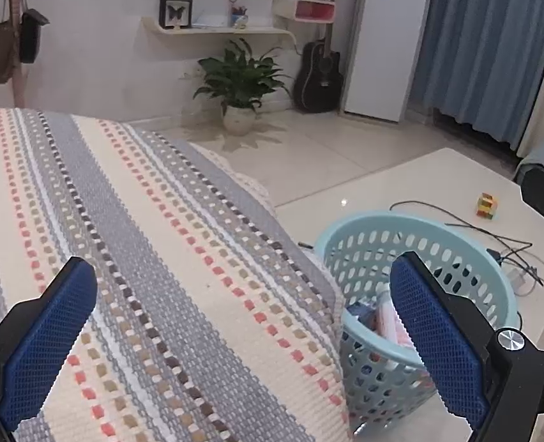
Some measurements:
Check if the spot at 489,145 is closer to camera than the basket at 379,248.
No
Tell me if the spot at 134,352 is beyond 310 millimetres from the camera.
No
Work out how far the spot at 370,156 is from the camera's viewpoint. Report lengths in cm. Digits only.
223.1
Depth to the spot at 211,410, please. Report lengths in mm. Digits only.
201
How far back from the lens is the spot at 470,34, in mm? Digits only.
2283
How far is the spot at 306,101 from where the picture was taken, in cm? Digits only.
260.9
